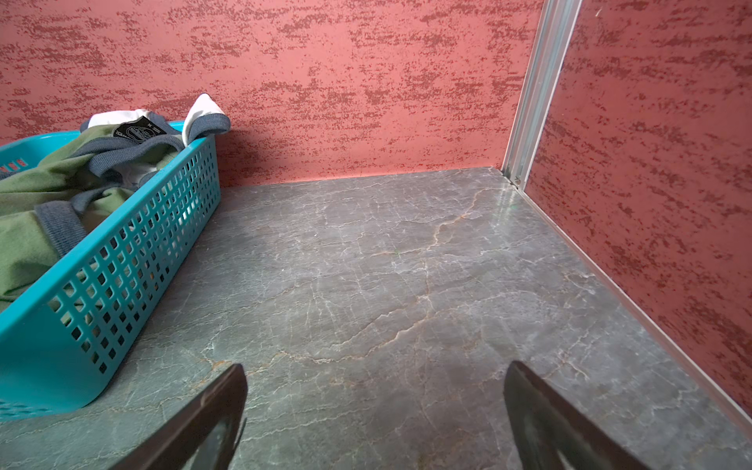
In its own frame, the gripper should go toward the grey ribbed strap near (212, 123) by 17.6 cm left and 5.3 cm up.
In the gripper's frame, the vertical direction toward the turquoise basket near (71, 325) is down.
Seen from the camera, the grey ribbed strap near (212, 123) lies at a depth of 30.0 cm.
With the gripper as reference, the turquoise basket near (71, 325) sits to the left.
